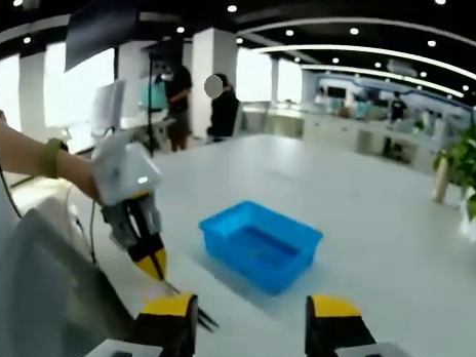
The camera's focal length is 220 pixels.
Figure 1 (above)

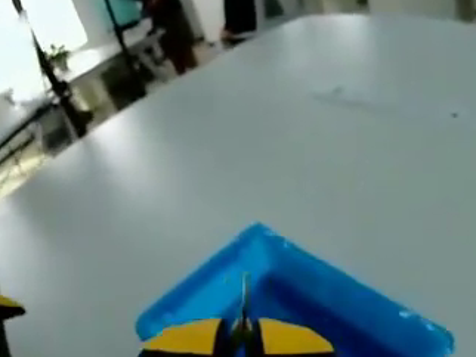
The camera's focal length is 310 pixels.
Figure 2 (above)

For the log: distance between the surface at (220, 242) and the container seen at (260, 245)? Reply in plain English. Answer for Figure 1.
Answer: Straight-line distance, the surface at (220, 242) to the container seen at (260, 245): 0.09 metres.
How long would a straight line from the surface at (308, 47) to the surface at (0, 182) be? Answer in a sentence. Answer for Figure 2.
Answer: A string stretched from the surface at (308, 47) to the surface at (0, 182) would measure 3.53 metres.
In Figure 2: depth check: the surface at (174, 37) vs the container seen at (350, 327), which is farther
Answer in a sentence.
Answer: Of the surface at (174, 37) and the container seen at (350, 327), the more remote from the camera is the surface at (174, 37).
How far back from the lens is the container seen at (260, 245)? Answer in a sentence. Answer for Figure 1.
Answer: The distance between the camera and the container seen at (260, 245) comes out to 0.37 metres.
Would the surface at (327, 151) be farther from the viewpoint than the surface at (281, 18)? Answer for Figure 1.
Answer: No.
